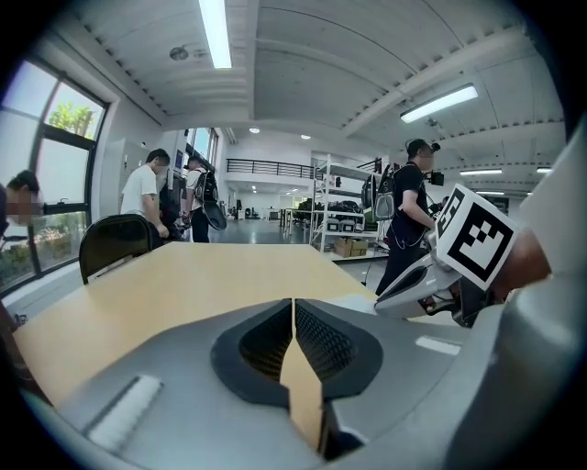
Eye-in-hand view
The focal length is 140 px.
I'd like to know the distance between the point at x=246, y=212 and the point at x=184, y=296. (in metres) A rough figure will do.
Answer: About 4.81 m.
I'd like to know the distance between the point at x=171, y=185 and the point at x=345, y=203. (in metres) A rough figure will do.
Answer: About 3.39 m.
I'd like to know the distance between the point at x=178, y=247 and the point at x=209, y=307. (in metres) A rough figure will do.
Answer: About 0.61 m.
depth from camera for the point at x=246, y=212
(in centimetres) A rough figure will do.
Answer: It's roughly 481 cm from the lens.
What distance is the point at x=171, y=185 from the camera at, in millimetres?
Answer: Somewhere near 2134 mm.
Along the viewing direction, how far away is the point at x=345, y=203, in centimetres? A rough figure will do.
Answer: Around 241 cm.
